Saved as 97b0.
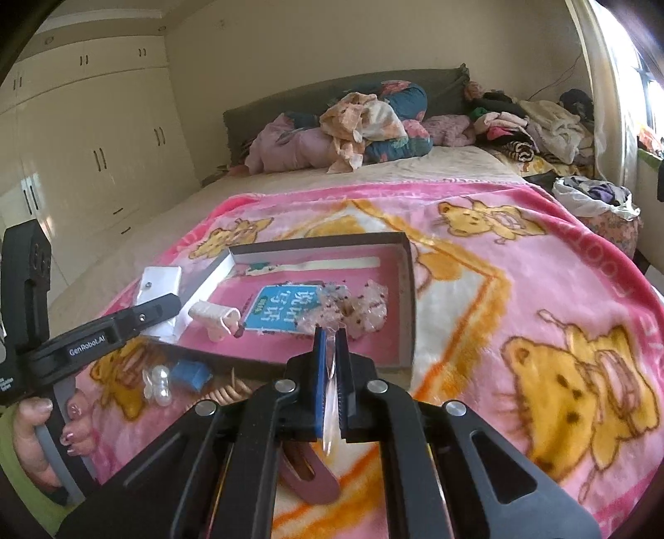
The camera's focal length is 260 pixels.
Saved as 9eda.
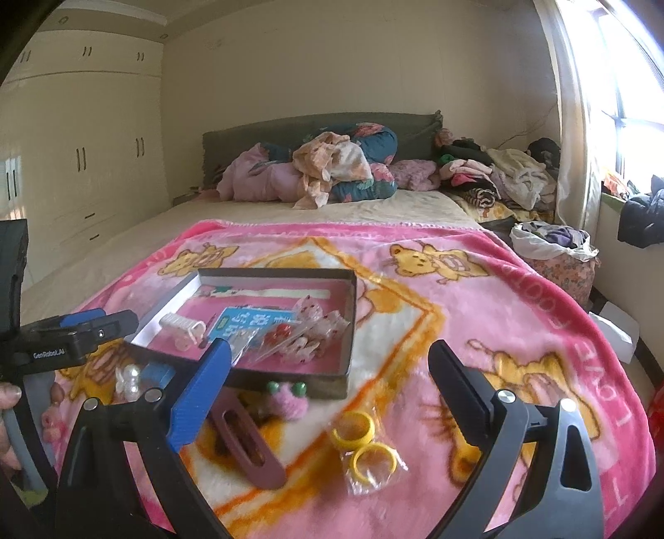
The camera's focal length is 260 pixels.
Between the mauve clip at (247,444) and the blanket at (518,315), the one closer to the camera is the mauve clip.
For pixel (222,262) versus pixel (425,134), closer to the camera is pixel (222,262).
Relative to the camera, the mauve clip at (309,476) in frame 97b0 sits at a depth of 13.7 cm.
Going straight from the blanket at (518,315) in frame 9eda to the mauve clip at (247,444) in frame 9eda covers 40.0 cm.
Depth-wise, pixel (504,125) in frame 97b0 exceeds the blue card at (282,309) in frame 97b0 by 70.8 cm.
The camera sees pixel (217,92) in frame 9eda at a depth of 194.2 cm.
